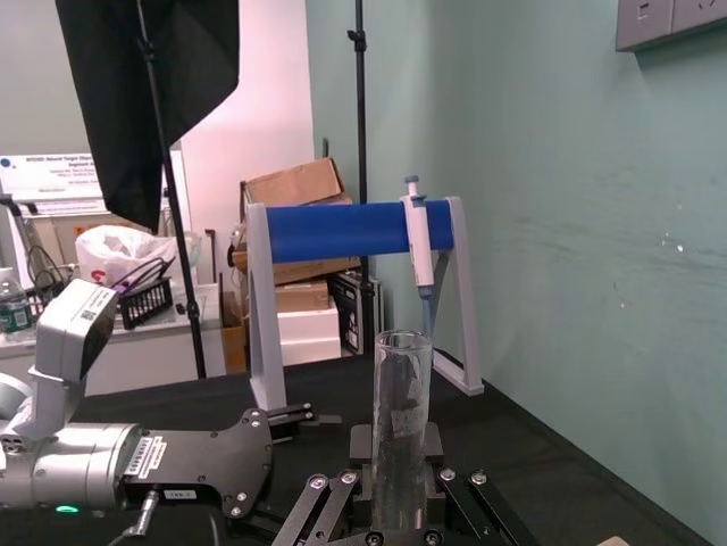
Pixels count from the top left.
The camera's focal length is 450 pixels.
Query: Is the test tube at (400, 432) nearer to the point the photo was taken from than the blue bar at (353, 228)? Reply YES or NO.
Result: YES.
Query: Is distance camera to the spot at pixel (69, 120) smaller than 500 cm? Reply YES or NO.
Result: YES.
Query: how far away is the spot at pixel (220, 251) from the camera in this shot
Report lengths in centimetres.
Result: 258.7 cm.
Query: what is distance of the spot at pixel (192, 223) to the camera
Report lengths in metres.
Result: 2.525 m.
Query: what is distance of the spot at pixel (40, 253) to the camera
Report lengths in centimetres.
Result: 145.4 cm.
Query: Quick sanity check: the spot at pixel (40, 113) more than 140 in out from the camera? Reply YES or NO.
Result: NO.
